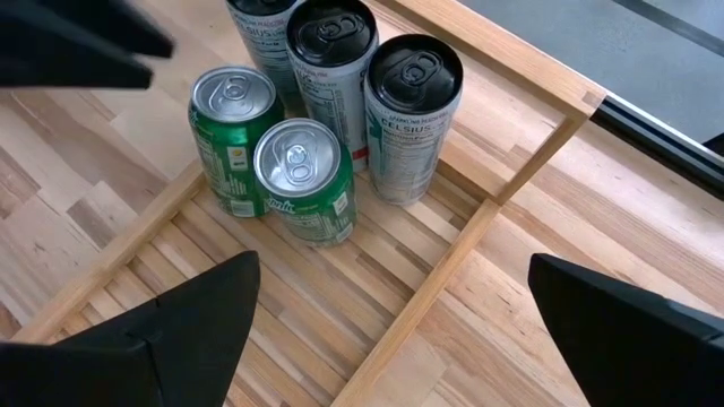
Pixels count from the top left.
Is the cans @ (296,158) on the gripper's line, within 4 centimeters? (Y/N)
N
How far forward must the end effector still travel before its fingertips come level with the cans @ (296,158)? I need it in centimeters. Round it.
12
